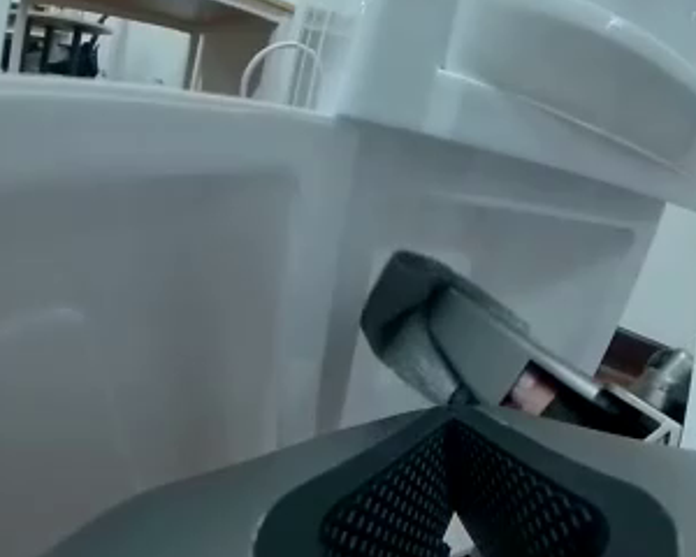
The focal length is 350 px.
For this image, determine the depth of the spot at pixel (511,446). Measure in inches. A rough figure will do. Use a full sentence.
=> From where the picture was taken, the spot at pixel (511,446) is about 3 in away.
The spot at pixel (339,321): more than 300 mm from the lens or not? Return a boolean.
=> false
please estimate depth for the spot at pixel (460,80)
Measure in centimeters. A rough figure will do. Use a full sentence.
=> Along the camera's viewing axis, the spot at pixel (460,80) is 9 cm out.
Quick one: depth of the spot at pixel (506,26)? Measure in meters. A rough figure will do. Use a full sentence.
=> The distance between the lens and the spot at pixel (506,26) is 0.08 m.
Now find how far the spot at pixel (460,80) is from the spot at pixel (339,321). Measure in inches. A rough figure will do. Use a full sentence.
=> The segment joining the spot at pixel (339,321) and the spot at pixel (460,80) has a length of 5 in.
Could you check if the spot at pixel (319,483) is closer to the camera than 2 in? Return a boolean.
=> false
